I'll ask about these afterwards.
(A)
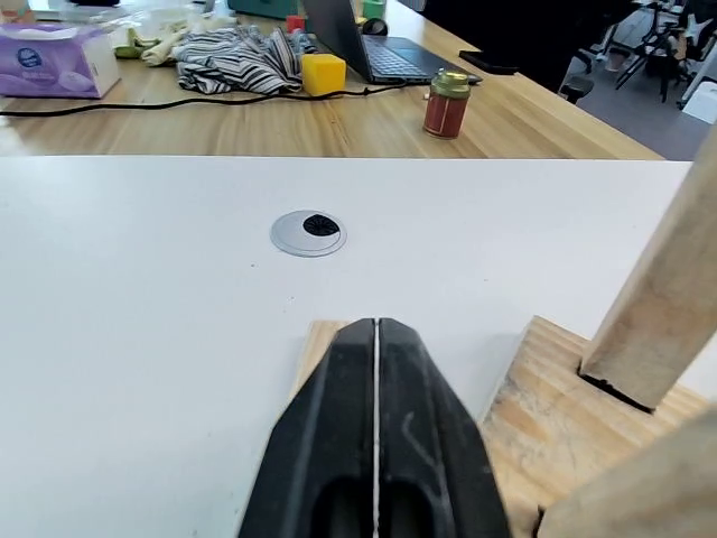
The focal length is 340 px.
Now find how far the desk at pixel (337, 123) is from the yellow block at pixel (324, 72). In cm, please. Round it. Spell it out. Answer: Ten centimetres.
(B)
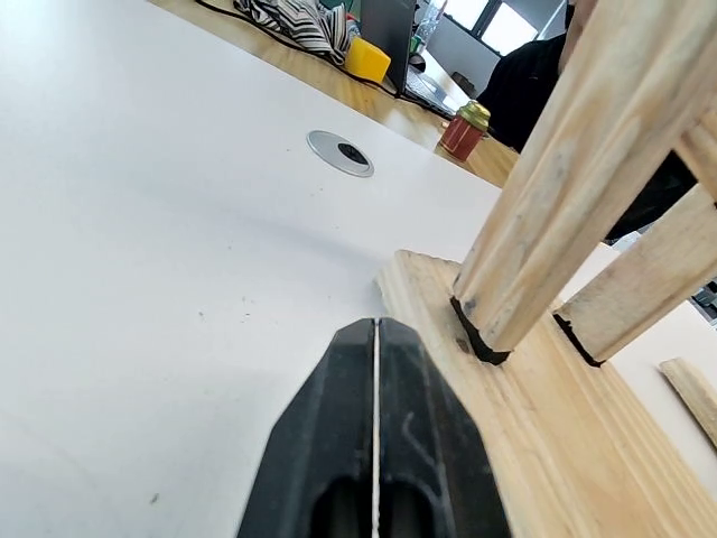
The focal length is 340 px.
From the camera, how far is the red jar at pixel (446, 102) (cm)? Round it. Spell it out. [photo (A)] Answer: Forty-four centimetres.
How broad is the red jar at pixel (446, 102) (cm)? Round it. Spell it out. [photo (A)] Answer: Five centimetres.
